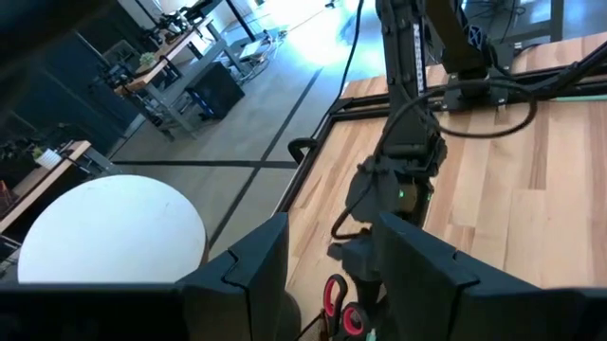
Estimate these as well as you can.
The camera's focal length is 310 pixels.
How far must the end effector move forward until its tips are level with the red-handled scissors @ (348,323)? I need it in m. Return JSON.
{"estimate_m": 0.196}
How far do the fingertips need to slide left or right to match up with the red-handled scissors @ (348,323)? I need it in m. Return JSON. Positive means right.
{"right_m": 0.042}
